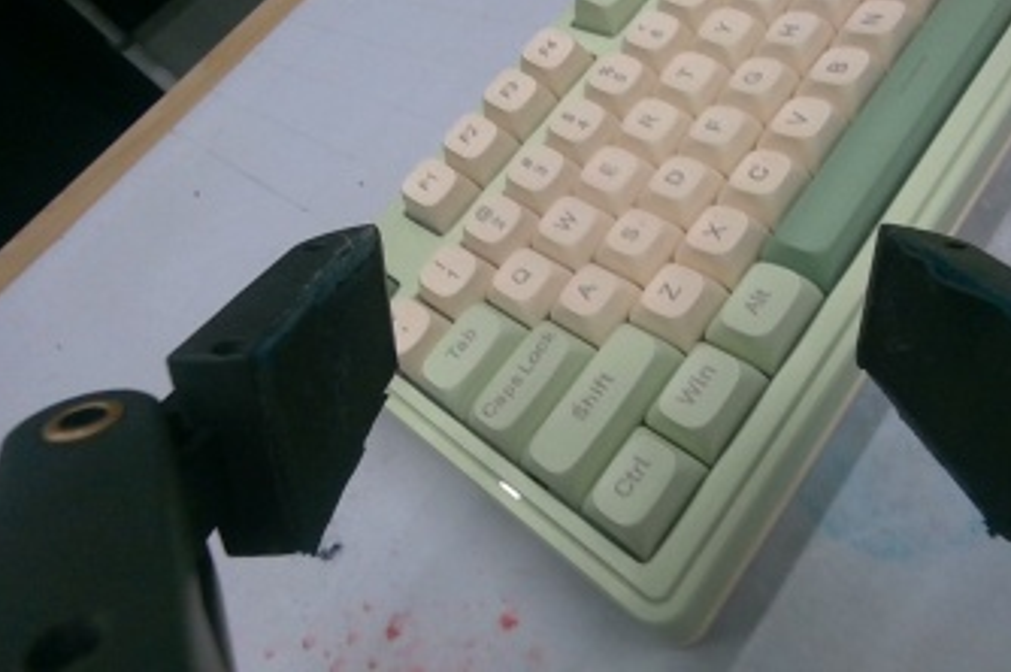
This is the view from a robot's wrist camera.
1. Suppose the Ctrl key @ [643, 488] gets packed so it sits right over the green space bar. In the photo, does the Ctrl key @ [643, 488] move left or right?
Right
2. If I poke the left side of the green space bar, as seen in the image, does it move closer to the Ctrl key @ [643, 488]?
No
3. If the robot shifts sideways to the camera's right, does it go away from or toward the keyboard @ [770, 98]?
Toward
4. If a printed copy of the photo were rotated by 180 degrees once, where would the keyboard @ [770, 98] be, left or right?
Left
